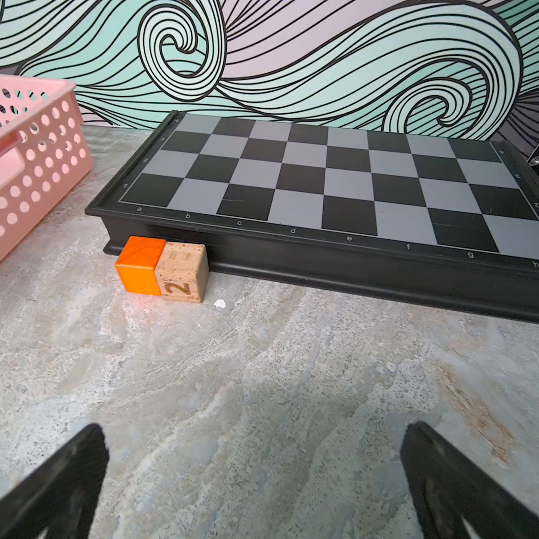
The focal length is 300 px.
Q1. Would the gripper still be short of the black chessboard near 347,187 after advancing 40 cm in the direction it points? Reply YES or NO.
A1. NO

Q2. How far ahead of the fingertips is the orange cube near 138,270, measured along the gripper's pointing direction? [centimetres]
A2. About 12.4 cm along the axis.

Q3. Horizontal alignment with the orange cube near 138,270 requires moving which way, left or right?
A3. Left, I think.

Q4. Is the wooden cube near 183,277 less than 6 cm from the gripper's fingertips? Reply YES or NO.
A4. NO

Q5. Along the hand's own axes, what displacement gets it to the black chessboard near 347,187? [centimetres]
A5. In the gripper's frame, the offset from the fingertips to the black chessboard near 347,187 is 8.0 cm right, 3.2 cm up and 18.7 cm forward.

